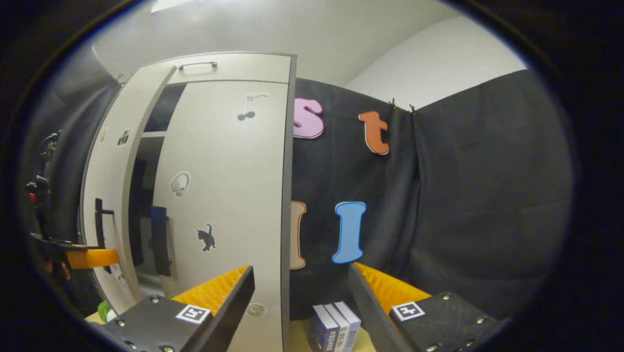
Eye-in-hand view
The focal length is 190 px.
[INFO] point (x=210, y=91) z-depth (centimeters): 33.5
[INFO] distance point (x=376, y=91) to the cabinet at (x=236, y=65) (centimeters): 156.9
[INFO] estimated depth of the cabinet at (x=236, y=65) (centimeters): 38.2
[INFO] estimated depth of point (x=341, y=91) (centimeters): 89.6
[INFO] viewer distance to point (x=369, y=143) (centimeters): 84.5
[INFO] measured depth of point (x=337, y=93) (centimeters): 88.0
